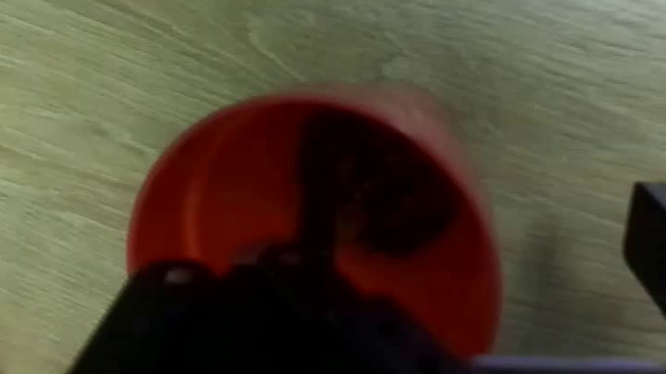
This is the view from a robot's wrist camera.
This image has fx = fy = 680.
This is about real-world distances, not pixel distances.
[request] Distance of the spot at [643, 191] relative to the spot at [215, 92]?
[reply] Roughly 14.2 cm.
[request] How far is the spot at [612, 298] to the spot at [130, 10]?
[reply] Roughly 18.9 cm.
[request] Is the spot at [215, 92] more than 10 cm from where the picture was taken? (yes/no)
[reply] Yes.
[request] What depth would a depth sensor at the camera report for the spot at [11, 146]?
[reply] Roughly 25.8 cm.
